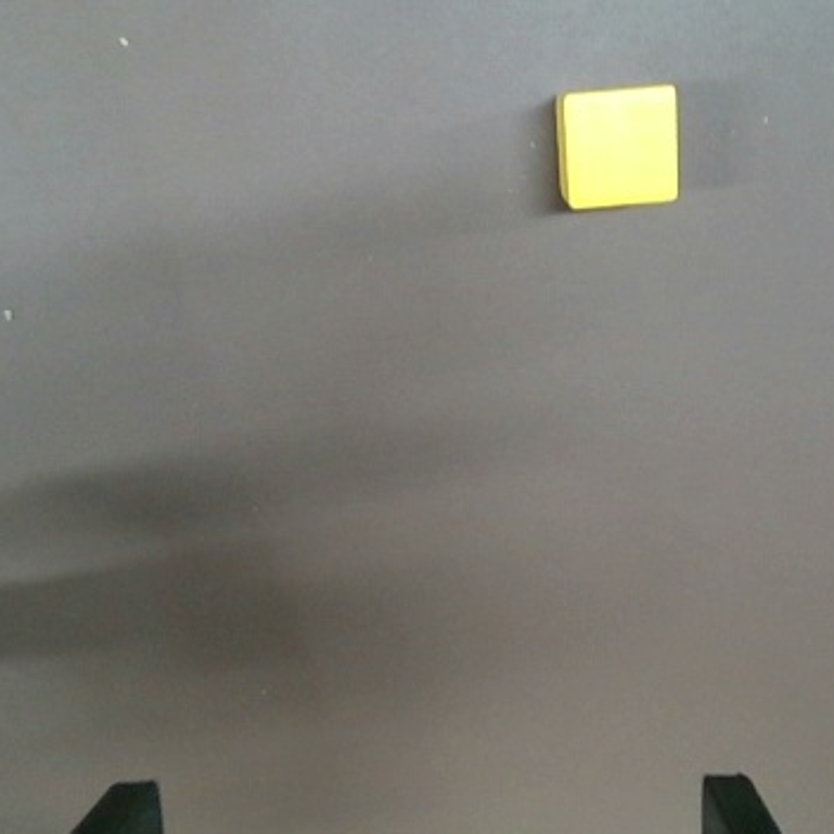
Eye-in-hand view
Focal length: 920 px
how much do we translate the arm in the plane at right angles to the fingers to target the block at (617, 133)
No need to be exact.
right 7 centimeters, up 18 centimeters
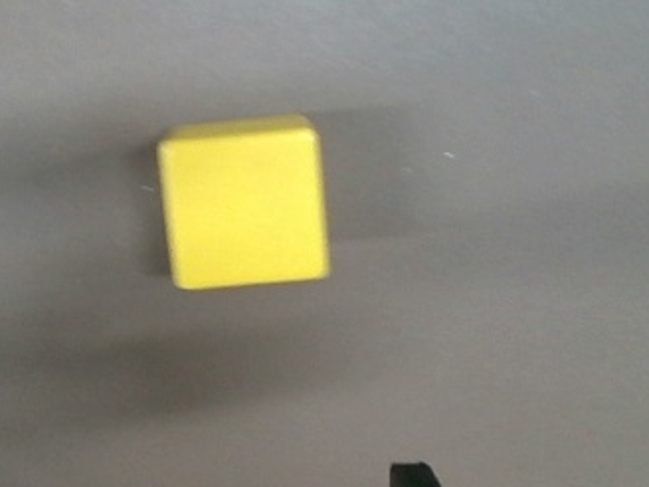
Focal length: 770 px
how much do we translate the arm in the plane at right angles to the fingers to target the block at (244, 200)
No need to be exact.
right 2 centimeters, up 5 centimeters
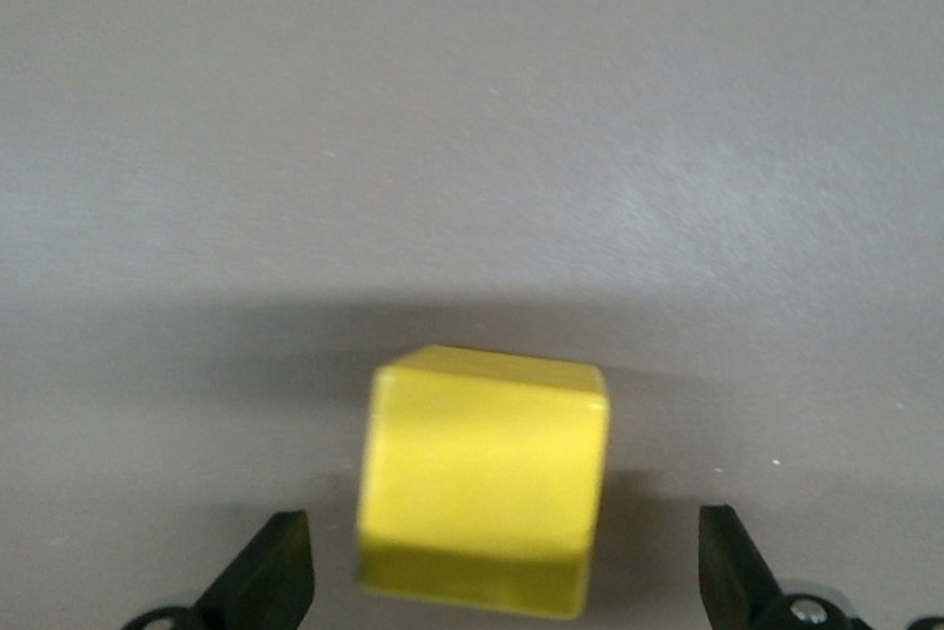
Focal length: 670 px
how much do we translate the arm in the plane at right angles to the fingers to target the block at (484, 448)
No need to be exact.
left 0 centimeters, up 3 centimeters
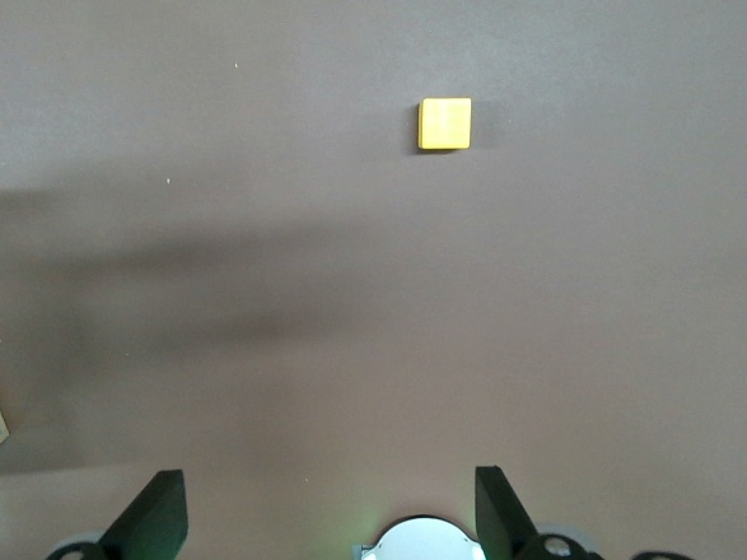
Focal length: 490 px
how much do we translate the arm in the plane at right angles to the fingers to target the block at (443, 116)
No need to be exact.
right 10 centimeters, up 21 centimeters
